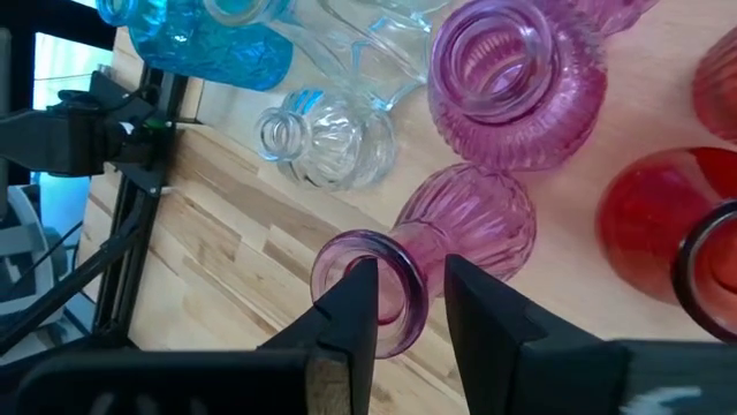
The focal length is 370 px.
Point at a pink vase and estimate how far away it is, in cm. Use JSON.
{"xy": [518, 69], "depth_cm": 11.6}
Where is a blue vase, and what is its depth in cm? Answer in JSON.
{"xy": [238, 57], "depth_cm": 24.1}
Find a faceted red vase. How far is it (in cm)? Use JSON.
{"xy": [666, 219], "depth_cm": 13.9}
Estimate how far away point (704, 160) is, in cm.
14.6
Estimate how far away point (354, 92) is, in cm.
25.3
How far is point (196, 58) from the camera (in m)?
0.222
